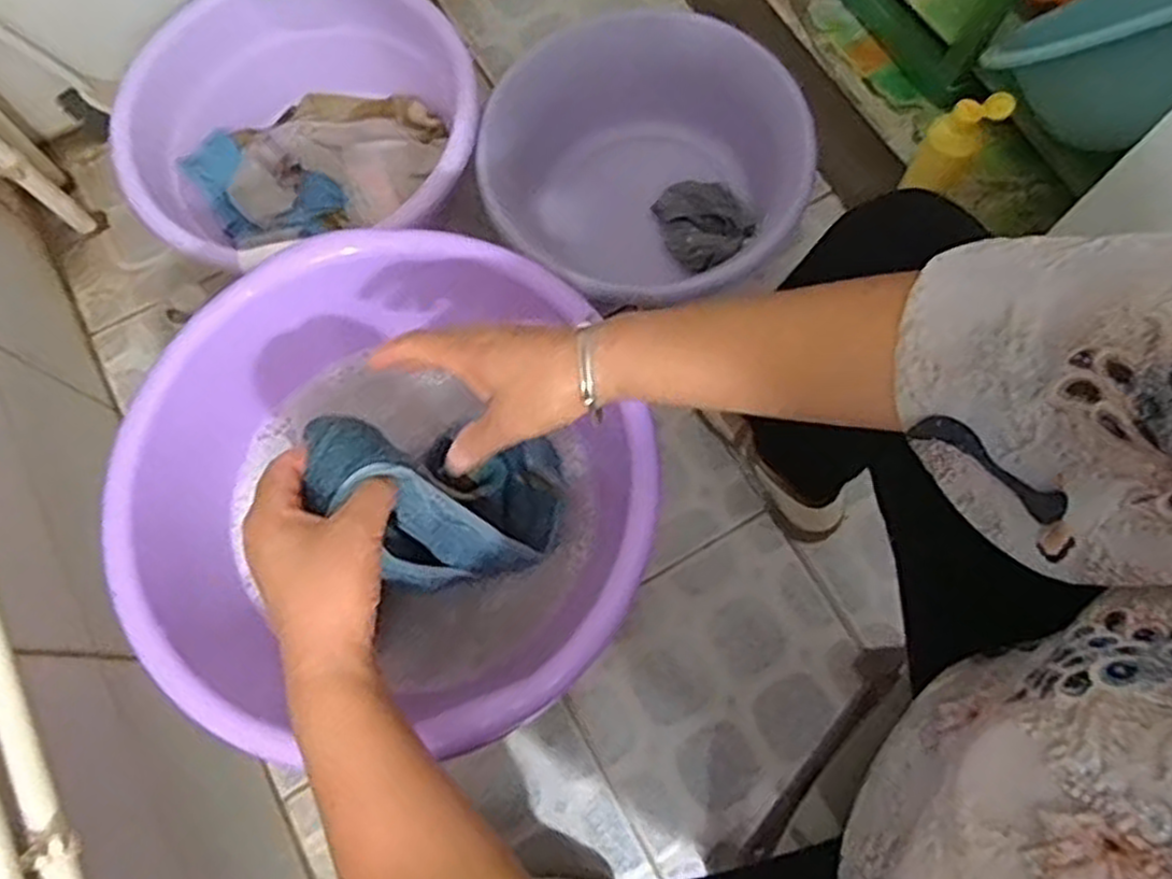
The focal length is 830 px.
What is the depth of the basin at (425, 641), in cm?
61.8
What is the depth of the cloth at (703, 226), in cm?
99.8
